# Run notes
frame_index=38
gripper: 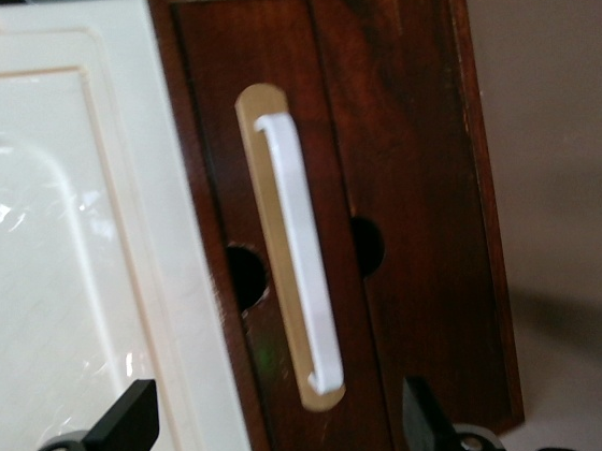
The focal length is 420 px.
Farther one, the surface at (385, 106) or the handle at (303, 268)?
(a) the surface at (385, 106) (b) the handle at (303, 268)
(a)
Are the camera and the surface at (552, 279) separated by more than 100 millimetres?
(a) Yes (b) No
(a)
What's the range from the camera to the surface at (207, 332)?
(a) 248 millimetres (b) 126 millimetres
(a)
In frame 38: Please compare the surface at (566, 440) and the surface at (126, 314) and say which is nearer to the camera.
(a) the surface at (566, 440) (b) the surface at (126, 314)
(b)
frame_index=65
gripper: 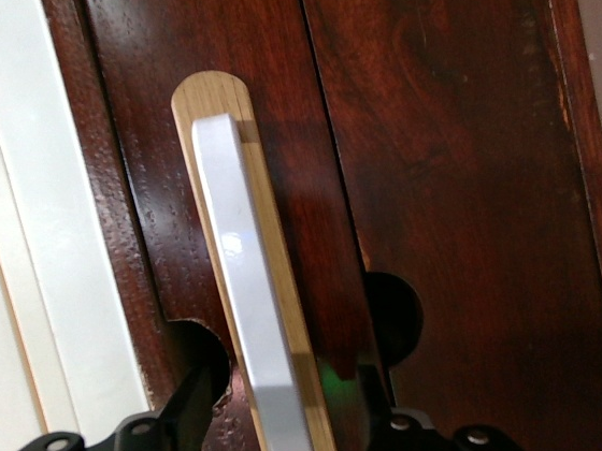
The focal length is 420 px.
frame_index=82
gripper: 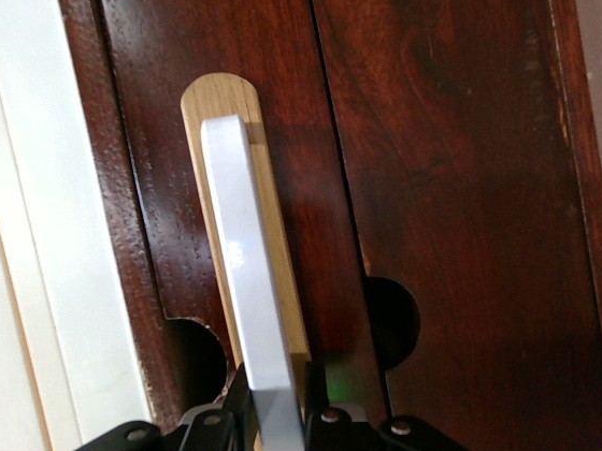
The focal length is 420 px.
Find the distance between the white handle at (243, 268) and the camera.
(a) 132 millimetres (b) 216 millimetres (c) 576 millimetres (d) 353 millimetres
(a)
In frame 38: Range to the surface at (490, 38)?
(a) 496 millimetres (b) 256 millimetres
(b)
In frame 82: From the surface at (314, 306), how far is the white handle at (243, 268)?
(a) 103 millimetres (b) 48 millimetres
(b)
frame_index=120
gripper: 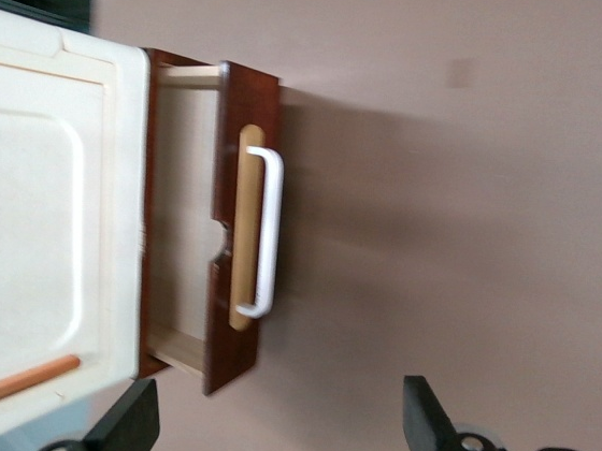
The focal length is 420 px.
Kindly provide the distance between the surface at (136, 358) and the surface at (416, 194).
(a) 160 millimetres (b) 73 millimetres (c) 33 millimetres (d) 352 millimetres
(d)
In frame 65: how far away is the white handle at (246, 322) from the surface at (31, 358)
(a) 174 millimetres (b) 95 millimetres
(b)
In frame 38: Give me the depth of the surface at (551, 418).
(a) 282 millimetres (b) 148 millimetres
(a)
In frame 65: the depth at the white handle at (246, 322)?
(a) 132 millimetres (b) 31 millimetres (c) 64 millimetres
(a)
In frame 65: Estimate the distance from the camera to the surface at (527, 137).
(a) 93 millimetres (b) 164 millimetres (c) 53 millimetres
(b)
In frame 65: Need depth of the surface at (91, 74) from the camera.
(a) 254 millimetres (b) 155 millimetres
(b)
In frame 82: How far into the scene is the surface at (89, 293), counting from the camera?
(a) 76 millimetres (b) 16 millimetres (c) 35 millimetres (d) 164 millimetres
(d)
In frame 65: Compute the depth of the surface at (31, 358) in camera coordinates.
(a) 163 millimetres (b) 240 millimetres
(a)
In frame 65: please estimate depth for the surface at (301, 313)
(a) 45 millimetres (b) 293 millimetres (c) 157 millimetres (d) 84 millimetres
(c)
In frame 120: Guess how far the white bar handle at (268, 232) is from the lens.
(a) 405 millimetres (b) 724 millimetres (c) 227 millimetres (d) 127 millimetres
(a)
